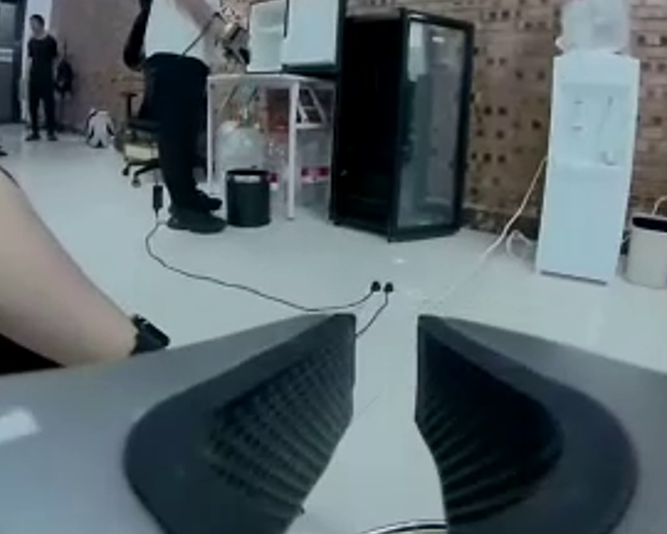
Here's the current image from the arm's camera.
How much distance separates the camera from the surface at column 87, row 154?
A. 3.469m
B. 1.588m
A
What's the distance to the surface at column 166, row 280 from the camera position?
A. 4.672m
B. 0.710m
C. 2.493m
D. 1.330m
D
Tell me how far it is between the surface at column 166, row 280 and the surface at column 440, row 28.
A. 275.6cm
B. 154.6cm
B
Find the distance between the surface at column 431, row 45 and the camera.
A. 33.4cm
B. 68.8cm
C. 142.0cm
C
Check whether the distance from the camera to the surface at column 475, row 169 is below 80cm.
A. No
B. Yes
A
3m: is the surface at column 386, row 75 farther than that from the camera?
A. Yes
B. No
B
